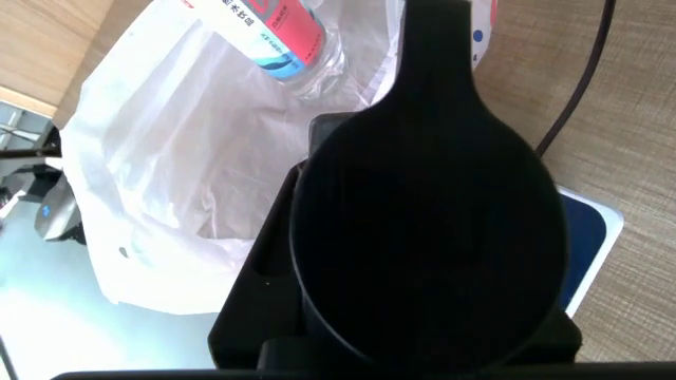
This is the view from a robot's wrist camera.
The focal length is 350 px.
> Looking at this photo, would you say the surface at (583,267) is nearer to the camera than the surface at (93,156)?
Yep.
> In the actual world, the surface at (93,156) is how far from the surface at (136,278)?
9.7 cm.
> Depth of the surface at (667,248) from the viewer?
16.2 cm.
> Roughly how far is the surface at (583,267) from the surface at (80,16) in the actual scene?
64.0 cm.
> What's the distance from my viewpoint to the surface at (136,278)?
24.3 cm.
